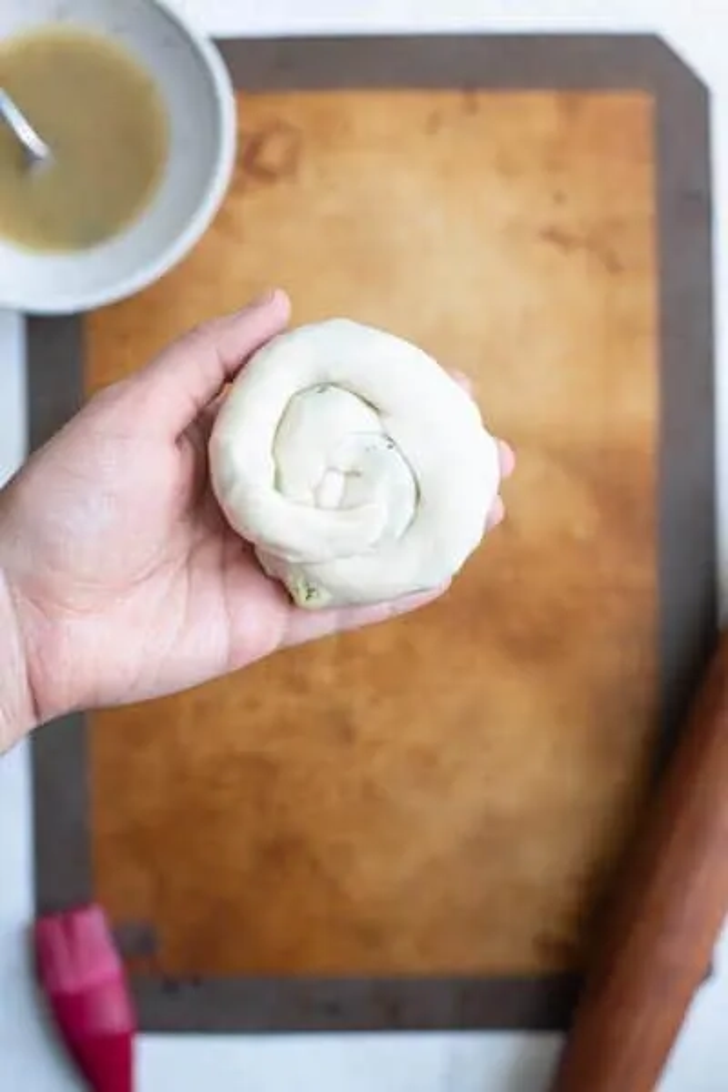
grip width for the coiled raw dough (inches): 4
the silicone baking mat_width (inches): 11
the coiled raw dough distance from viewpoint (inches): 33
